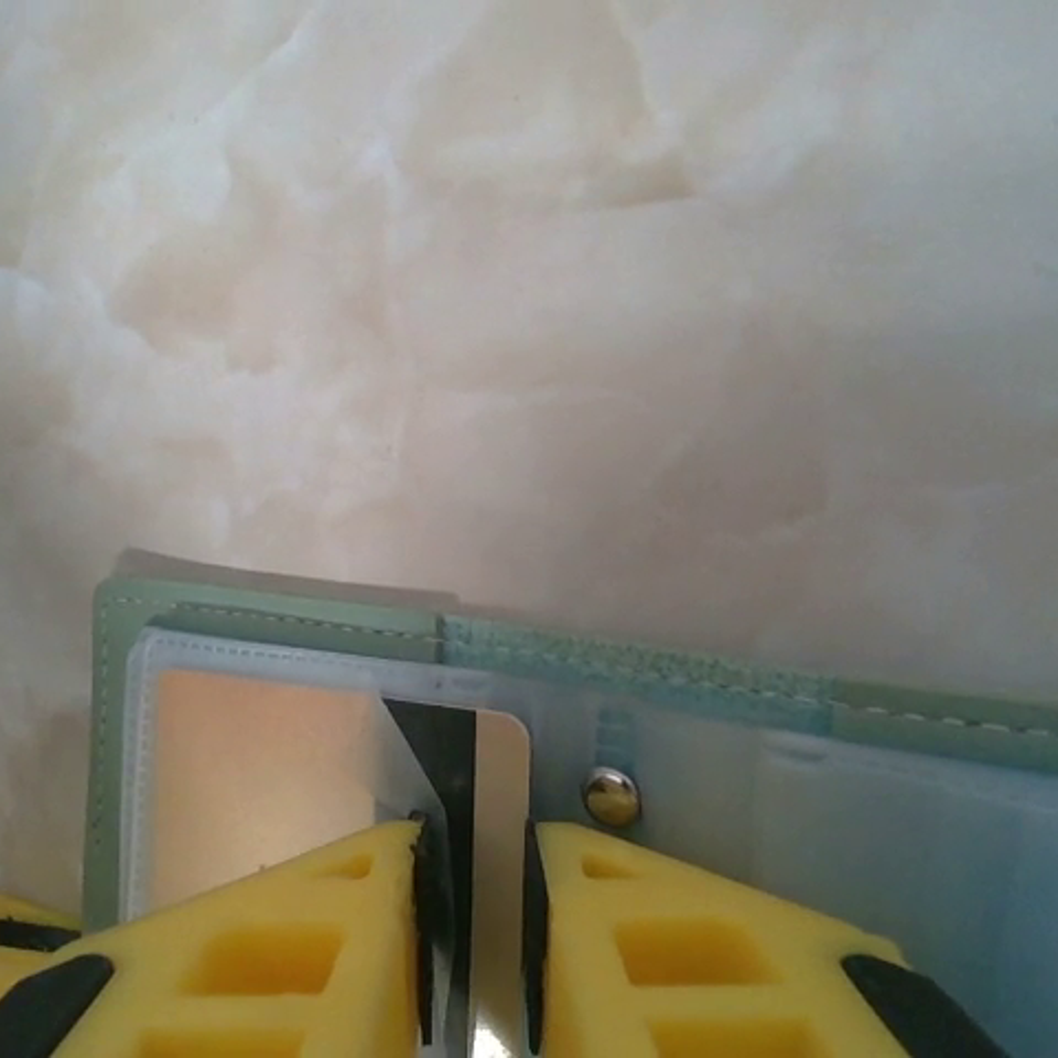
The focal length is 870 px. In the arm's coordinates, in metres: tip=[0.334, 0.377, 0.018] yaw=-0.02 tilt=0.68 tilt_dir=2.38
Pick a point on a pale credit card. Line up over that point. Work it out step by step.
Pale credit card: at (494, 772)
Going straight down, the gripper lands at: (502, 852)
Offset right in the image ≈ -0.001 m
Offset up in the image ≈ 0.009 m
Image right, in the arm's axes = (cos(yaw), sin(yaw)) = (cos(-0.02), sin(-0.02)) = (1.000, -0.020)
Image up, in the arm's axes = (-sin(yaw), cos(yaw)) = (0.020, 1.000)
Move = offset right * image right + offset up * image up = -0.001 * (1.000, -0.020) + 0.009 * (0.020, 1.000) = (-0.001, 0.009) m
Target = tip + move = (0.334, 0.377) + (-0.001, 0.009) = (0.333, 0.386) m
Distance to move = sqrt((-0.001)^2 + 0.009^2) = 0.009 m
Lined up already (within 0.02 m)? 0.009 < 0.02, so yes
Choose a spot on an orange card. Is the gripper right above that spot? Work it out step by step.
Orange card: at (245, 772)
Going straight down, the gripper lands at: (502, 852)
Offset right in the image ≈ -0.038 m
Offset up in the image ≈ 0.004 m
Image right, in the arm's axes = (cos(yaw), sin(yaw)) = (cos(-0.02), sin(-0.02)) = (1.000, -0.020)
Image up, in the arm's axes = (-sin(yaw), cos(yaw)) = (0.020, 1.000)
Move = offset right * image right + offset up * image up = -0.038 * (1.000, -0.020) + 0.004 * (0.020, 1.000) = (-0.038, 0.005) m
Target = tip + move = (0.334, 0.377) + (-0.038, 0.005) = (0.296, 0.382) m
Distance to move = sqrt((-0.038)^2 + 0.005^2) = 0.038 m
Lined up (within 0.02 m)? 0.038 >= 0.02, so no
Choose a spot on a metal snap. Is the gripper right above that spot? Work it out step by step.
Metal snap: at (607, 794)
Going straight down, the gripper lands at: (502, 852)
Offset right in the image ≈ 0.012 m
Offset up in the image ≈ 0.008 m
Image right, in the arm's axes = (cos(yaw), sin(yaw)) = (cos(-0.02), sin(-0.02)) = (1.000, -0.020)
Image up, in the arm's axes = (-sin(yaw), cos(yaw)) = (0.020, 1.000)
Move = offset right * image right + offset up * image up = 0.012 * (1.000, -0.020) + 0.008 * (0.020, 1.000) = (0.012, 0.008) m
Target = tip + move = (0.334, 0.377) + (0.012, 0.008) = (0.346, 0.385) m
Distance to move = sqrt(0.012^2 + 0.008^2) = 0.014 m
Lined up (within 0.02 m)? 0.014 < 0.02, so yes
